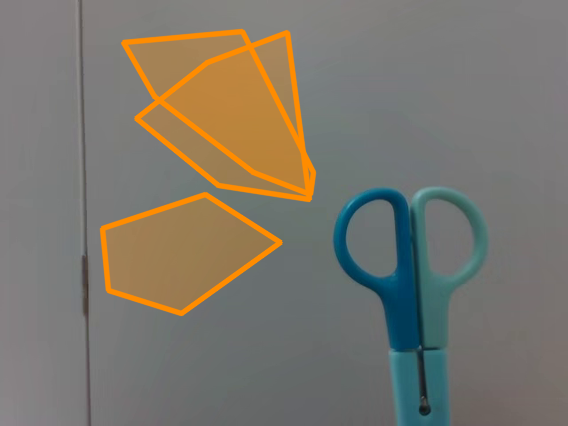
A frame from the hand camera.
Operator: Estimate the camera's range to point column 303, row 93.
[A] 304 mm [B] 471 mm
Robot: A
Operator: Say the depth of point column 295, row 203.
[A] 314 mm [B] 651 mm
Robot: A
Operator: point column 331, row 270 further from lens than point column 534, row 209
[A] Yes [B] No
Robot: A
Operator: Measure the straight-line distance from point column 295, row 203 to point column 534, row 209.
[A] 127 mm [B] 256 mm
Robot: A
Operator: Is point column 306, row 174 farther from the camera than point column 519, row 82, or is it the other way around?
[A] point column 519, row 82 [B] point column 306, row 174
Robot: B
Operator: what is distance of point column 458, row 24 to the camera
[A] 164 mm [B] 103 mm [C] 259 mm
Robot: C
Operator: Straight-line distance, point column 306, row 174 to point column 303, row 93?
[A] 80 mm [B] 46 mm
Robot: B
